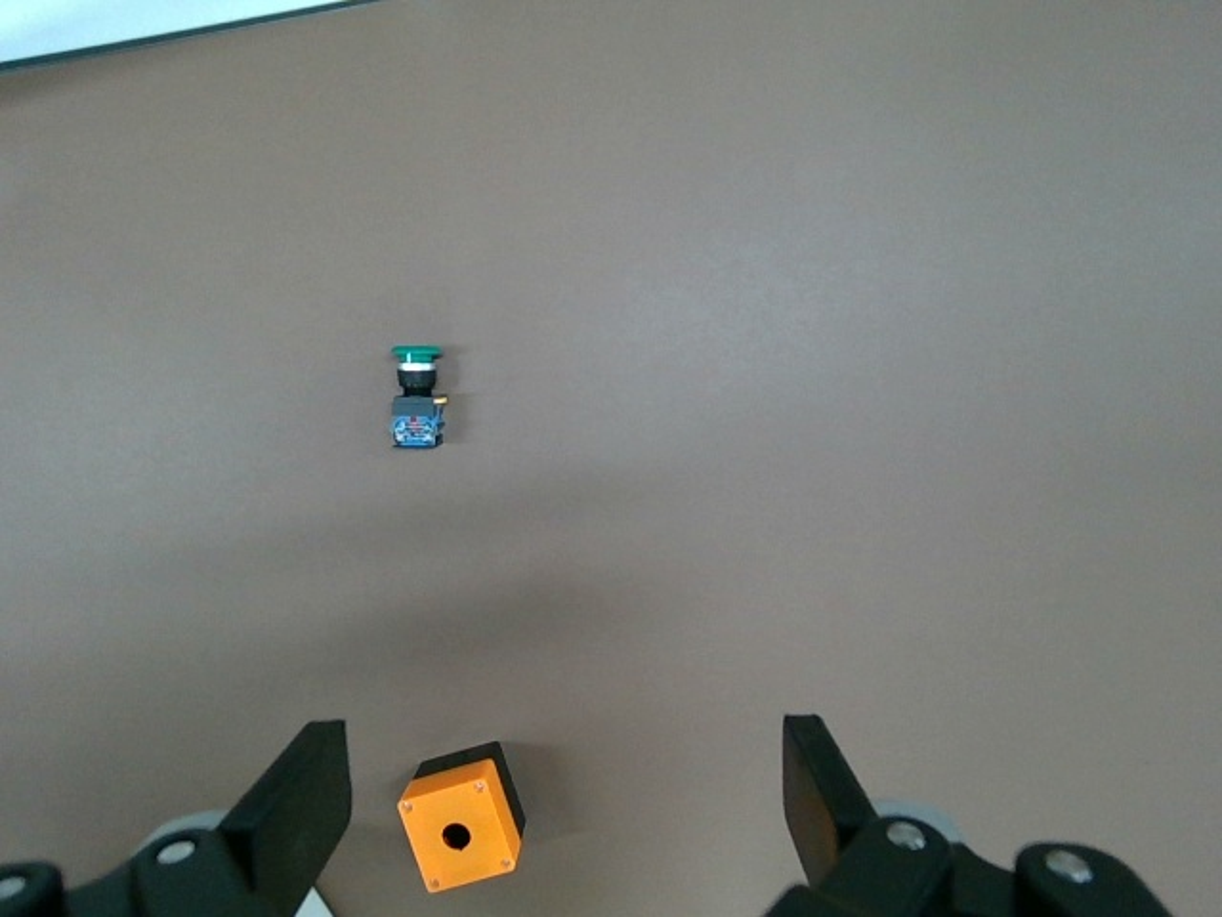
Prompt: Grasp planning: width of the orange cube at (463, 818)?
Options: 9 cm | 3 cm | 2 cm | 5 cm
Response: 9 cm

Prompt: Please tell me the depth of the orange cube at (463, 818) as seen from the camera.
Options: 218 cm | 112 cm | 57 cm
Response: 57 cm

